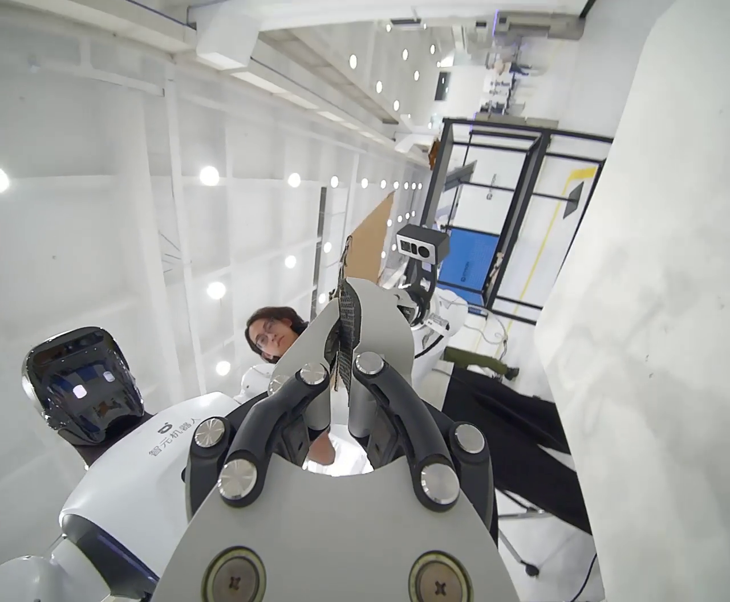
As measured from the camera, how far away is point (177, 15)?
2604 millimetres

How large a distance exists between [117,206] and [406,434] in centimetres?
400.3

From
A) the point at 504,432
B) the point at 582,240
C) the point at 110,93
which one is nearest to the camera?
the point at 582,240

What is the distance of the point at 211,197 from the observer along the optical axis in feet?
11.434

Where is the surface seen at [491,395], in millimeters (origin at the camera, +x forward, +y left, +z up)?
(859, -461, -326)

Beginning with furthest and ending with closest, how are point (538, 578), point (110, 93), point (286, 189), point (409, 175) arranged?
point (409, 175) > point (286, 189) > point (110, 93) > point (538, 578)

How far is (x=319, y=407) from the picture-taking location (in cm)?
8.7

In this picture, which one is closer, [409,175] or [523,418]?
[523,418]

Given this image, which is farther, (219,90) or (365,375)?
(219,90)

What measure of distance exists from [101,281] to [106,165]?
1.268 metres

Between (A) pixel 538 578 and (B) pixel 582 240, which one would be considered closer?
(B) pixel 582 240

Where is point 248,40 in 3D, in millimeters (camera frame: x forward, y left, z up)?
(2725, 1041, 2684)

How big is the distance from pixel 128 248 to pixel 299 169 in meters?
2.669

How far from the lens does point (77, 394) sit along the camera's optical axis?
459mm

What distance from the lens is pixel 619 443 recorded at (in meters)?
0.251

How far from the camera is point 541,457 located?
0.748m

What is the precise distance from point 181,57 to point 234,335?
3558 millimetres

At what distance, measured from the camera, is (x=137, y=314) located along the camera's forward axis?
3329mm

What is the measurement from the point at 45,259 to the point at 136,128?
1606mm

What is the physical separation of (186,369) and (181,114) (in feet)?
10.469

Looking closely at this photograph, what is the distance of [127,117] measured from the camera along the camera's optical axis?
8.927 ft

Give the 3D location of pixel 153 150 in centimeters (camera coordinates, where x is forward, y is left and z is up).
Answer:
(295.4, 214.8, 159.5)

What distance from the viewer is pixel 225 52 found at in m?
2.621
